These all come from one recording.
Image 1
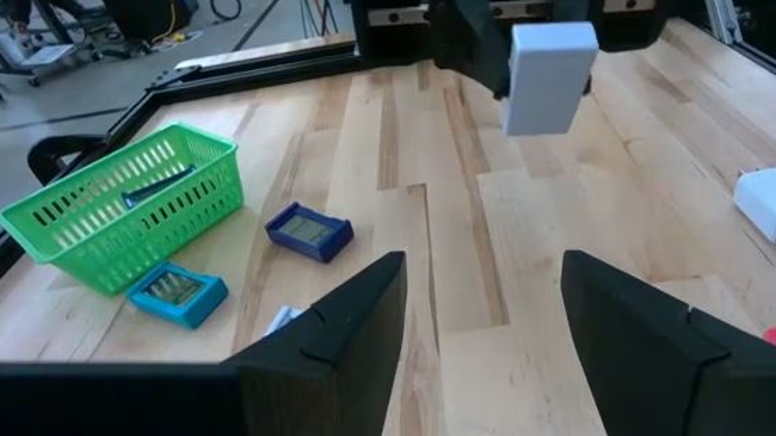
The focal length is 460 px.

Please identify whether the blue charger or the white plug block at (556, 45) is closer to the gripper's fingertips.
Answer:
the white plug block
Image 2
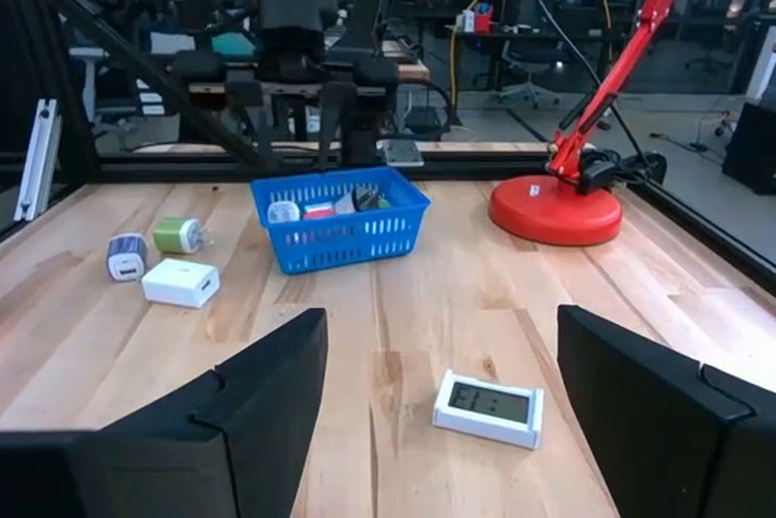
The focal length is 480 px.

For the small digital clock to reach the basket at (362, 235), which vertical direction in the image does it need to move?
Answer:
up
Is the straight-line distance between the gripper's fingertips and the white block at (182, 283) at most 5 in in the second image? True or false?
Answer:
false
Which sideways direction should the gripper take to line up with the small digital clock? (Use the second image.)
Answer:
right
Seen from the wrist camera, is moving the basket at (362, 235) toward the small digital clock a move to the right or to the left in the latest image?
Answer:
right
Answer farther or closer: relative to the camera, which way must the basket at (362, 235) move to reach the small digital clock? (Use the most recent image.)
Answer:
closer
